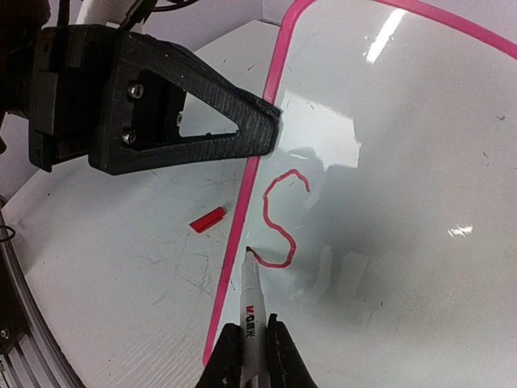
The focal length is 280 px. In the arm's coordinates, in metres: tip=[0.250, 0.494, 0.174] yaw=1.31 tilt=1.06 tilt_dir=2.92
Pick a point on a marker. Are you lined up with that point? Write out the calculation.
Marker: at (255, 376)
Spot straight below the gripper: (270, 349)
Offset right in the picture ≈ 0.000 m
Offset up in the picture ≈ -0.016 m
Picture right, in the arm's axes = (cos(yaw), sin(yaw)) = (cos(1.31), sin(1.31)) = (0.258, 0.966)
Picture up, in the arm's axes = (-sin(yaw), cos(yaw)) = (-0.966, 0.258)
Move = offset right × picture right + offset up × picture up = 0.000 × (0.258, 0.966) + (-0.016) × (-0.966, 0.258) = (0.015, -0.004) m
Target = tip + move = (0.250, 0.494) + (0.015, -0.004) = (0.265, 0.490) m
Distance to move = √(0.015² + (-0.004)²) = 0.016 m
Lined up (within 0.02 m)? 0.016 < 0.02, so yes
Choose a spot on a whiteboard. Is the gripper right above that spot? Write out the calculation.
Whiteboard: at (377, 218)
Spot straight below the gripper: (270, 349)
Offset right in the picture ≈ 0.053 m
Offset up in the picture ≈ 0.044 m
Picture right, in the arm's axes = (cos(yaw), sin(yaw)) = (cos(1.31), sin(1.31)) = (0.258, 0.966)
Picture up, in the arm's axes = (-sin(yaw), cos(yaw)) = (-0.966, 0.258)
Move = offset right × picture right + offset up × picture up = 0.053 × (0.258, 0.966) + 0.044 × (-0.966, 0.258) = (-0.029, 0.063) m
Target = tip + move = (0.250, 0.494) + (-0.029, 0.063) = (0.221, 0.557) m
Distance to move = √((-0.029)² + 0.063²) = 0.069 m
Lined up (within 0.02 m)? 0.069 ≥ 0.02, so no
